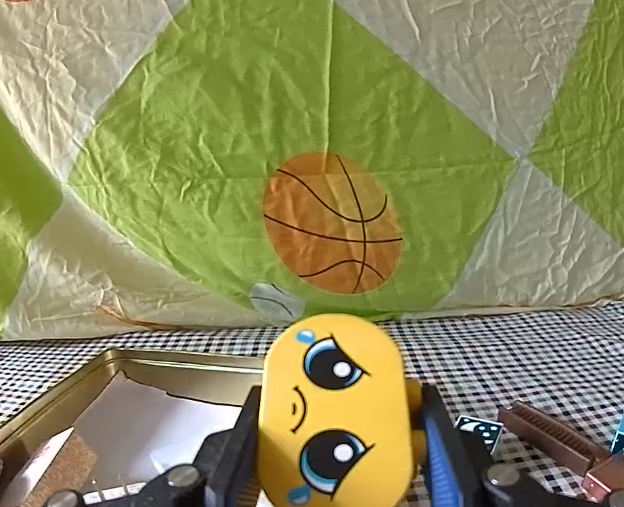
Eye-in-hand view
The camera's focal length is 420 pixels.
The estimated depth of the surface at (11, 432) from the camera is 20.1 centimetres.
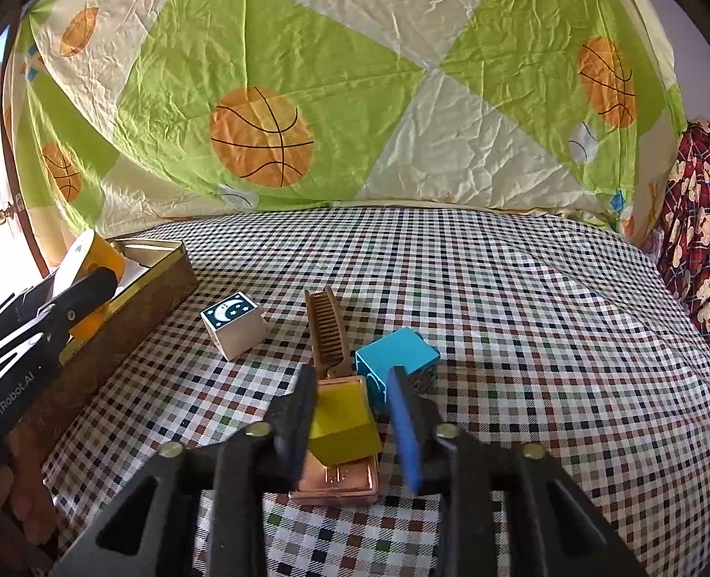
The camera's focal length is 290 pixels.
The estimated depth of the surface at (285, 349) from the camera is 20.9 centimetres.
